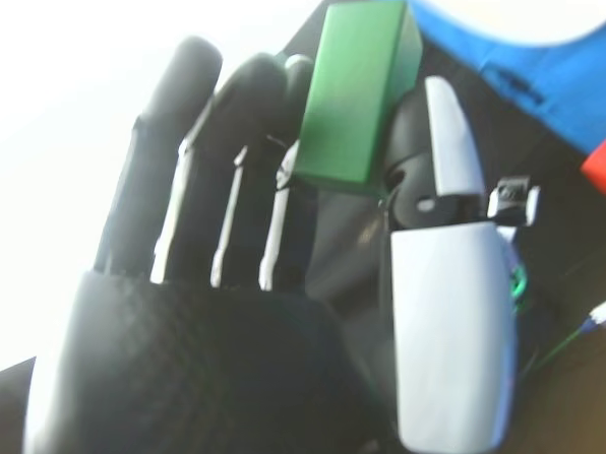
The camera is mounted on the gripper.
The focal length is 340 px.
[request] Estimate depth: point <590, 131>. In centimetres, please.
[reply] 28.9 centimetres.
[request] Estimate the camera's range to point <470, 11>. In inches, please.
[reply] 8.1 inches.
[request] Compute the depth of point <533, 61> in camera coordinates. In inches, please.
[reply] 10.0 inches.
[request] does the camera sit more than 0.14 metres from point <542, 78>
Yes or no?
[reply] Yes.
